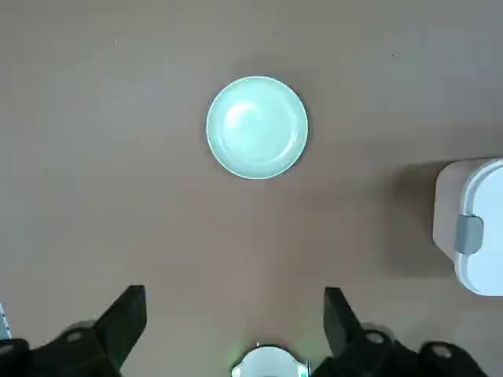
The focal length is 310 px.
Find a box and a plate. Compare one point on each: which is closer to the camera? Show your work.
Box: at (471, 228), depth ≈ 48.6 cm
Plate: at (257, 128), depth ≈ 61.7 cm
Comparison: 48.6 < 61.7
Closer: box
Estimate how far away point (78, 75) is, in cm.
62.1
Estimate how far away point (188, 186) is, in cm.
66.2
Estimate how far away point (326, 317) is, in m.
0.14
